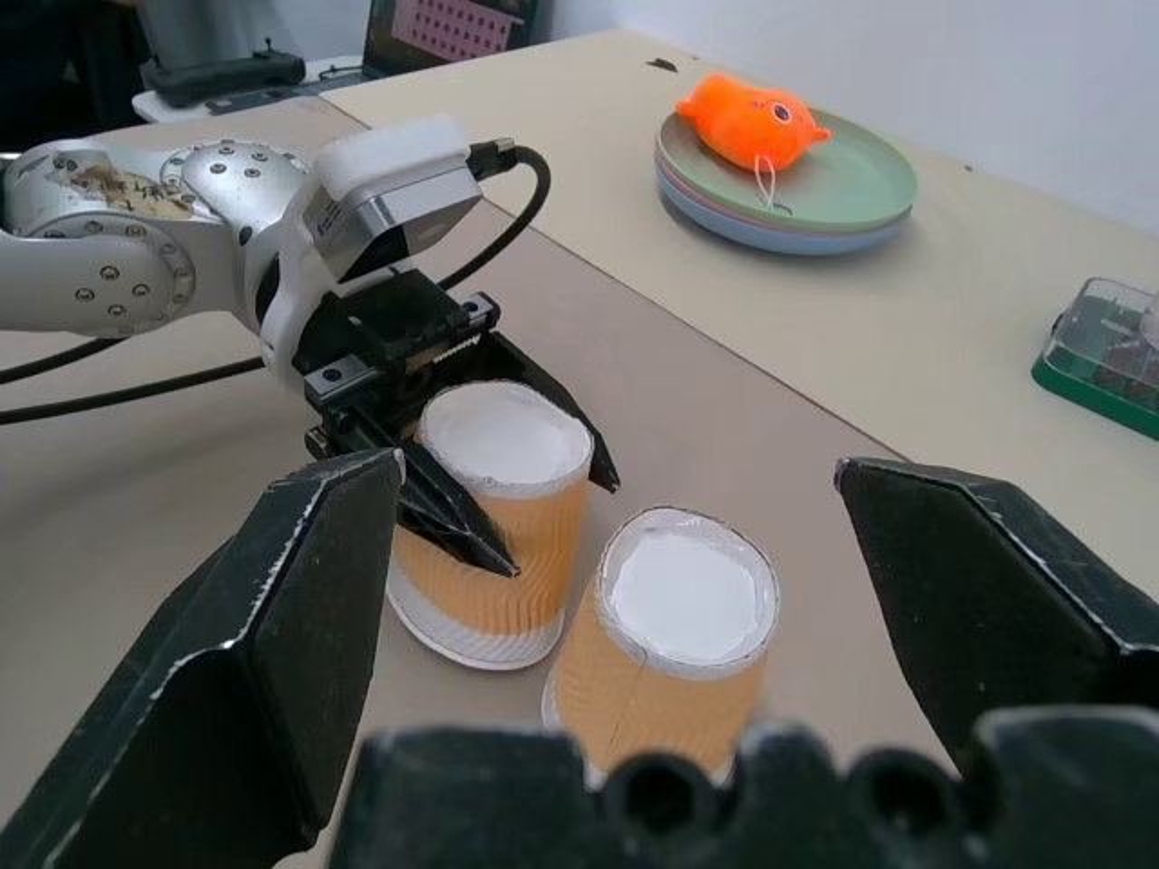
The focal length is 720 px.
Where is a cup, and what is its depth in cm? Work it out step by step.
Location: (658, 670)
Edges: (575, 622), (758, 689)
Apparent span = sqrt((758 - 575)^2 + (689 - 622)^2) = 195 px
True span ≈ 5.5 cm
Distance from the camera = focal length * true span / apparent span = 720 * 5.5 / 195 = 20.3 cm
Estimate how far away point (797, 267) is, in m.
0.489
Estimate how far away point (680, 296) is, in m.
0.451
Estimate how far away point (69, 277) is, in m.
0.244
